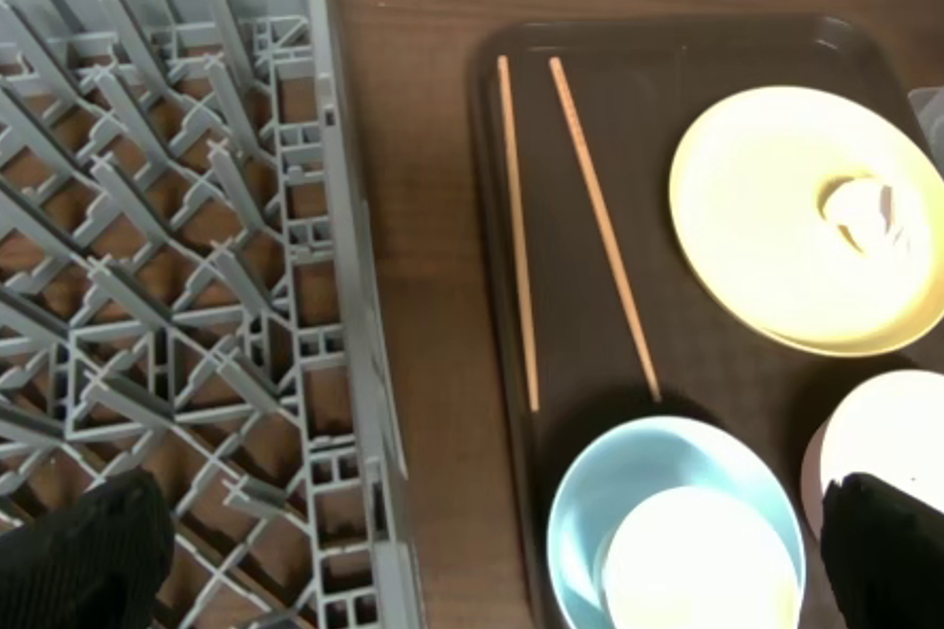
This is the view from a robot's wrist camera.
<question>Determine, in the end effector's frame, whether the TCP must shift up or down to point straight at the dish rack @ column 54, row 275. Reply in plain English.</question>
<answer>For pointing at the dish rack @ column 54, row 275, the required vertical shift in the tool frame is down.</answer>
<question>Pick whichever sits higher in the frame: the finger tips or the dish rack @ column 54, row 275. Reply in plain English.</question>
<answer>In the frame, the dish rack @ column 54, row 275 appears higher than the finger tips.</answer>
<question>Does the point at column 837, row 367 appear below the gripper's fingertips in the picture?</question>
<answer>No.</answer>
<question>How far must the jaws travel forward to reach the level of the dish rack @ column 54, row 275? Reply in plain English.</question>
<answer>Counting only the direction the gripper points, the dish rack @ column 54, row 275 is ahead of the jaw tips by 27 cm.</answer>
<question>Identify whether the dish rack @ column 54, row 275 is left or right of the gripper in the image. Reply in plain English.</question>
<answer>The lateral correction needed for the dish rack @ column 54, row 275 is to the left.</answer>
